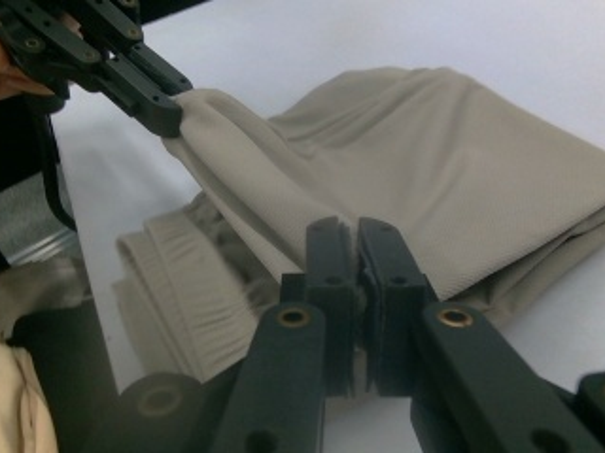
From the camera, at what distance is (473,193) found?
0.19 m

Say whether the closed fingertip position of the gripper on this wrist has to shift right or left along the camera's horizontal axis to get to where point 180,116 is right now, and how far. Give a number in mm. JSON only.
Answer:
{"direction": "left", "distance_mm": 67}

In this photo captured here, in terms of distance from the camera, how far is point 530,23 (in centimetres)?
32.2

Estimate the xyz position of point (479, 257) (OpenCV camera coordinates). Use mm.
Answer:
(72, 13, 165)

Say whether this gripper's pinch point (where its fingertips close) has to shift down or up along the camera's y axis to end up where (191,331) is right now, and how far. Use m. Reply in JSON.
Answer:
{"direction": "down", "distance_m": 0.038}

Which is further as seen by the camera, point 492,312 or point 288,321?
point 492,312

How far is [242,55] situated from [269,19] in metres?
0.08

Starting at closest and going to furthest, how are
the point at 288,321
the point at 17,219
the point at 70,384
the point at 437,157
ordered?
the point at 288,321
the point at 437,157
the point at 70,384
the point at 17,219

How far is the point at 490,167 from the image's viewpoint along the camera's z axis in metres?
0.20

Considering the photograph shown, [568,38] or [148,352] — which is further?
[568,38]

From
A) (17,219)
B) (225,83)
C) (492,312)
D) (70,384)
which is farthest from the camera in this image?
(17,219)

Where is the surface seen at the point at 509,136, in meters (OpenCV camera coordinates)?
(0.109, -0.047, 0.213)

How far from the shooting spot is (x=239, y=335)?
170mm

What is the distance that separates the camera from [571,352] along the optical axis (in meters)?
0.16

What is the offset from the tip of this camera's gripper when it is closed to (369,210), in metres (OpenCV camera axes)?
(0.021, -0.014, 0.085)

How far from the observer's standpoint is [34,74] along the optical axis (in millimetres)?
191

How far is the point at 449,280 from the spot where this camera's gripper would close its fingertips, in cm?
6.9

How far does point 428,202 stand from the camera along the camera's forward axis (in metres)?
0.19

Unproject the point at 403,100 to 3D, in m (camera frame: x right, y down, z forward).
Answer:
(0.061, -0.076, 0.245)

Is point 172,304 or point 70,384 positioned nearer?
point 172,304

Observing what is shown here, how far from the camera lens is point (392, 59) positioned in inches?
12.94

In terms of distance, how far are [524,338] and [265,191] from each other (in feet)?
0.40

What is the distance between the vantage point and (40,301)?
0.41 meters

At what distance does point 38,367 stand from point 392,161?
0.30 meters

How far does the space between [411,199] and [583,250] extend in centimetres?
7.9

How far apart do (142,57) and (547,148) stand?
0.21 meters

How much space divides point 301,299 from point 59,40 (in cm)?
17.9
